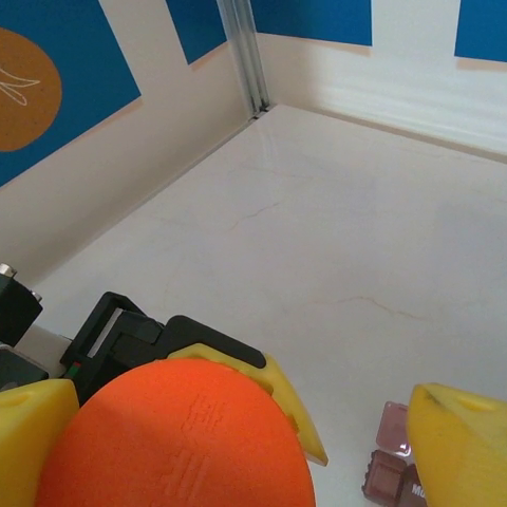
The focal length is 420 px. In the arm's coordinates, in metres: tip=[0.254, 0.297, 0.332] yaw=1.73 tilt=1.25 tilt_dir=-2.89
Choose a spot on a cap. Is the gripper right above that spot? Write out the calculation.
Cap: pixel (177, 445)
Where the gripper would land: (243, 401)
Error right in the picture ≈ -0.008 m
Error up in the picture ≈ -0.016 m
Picture right, in the arm's axes = (cos(yaw), sin(yaw)) = (cos(1.73), sin(1.73)) = (-0.159, 0.987)
Picture up, in the arm's axes = (-sin(yaw), cos(yaw)) = (-0.987, -0.159)
Move = error right × picture right + error up × picture up = -0.008 × (-0.159, 0.987) + (-0.016) × (-0.987, -0.159) = (0.017, -0.005) m
Target = tip + move = (0.254, 0.297) + (0.017, -0.005) = (0.271, 0.292) m
Distance to move = √(0.017² + (-0.005)²) = 0.018 m
Lined up (within 0.02 m)? 0.018 < 0.02, so yes
